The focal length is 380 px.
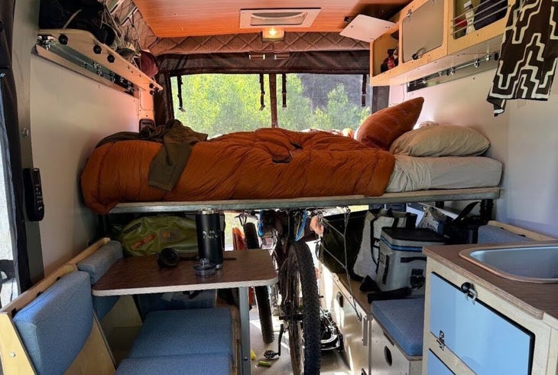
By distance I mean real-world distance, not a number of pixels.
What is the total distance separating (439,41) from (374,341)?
1678 millimetres

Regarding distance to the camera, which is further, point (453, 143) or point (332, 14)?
point (332, 14)

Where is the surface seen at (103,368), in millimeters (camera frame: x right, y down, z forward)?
(-744, 767, 1604)

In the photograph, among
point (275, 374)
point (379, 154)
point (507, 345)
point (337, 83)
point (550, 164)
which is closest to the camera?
point (507, 345)

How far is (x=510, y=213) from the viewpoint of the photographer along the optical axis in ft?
6.28

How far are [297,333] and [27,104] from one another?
5.57 feet

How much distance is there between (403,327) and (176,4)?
7.35 ft

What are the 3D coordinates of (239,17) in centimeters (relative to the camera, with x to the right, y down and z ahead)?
(-28, -121, 270)

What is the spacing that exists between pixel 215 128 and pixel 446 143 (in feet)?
6.44

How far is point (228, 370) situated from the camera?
1.40 meters

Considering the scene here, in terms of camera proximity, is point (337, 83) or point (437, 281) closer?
point (437, 281)

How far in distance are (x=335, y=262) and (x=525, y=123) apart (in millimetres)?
1354

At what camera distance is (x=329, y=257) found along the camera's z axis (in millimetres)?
2586

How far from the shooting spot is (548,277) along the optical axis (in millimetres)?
1255

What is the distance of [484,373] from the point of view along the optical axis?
0.99 meters

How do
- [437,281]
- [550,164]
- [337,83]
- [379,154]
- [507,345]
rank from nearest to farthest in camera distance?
[507,345] < [437,281] < [550,164] < [379,154] < [337,83]

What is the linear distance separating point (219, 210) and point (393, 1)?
1881mm

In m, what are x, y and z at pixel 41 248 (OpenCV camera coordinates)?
(-0.88, 0.22, 1.40)

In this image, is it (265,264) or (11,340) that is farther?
(265,264)

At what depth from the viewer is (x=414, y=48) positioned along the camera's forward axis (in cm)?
245

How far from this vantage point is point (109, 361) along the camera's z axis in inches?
64.9

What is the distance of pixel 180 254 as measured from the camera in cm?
204

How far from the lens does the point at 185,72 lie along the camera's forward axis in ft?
10.7
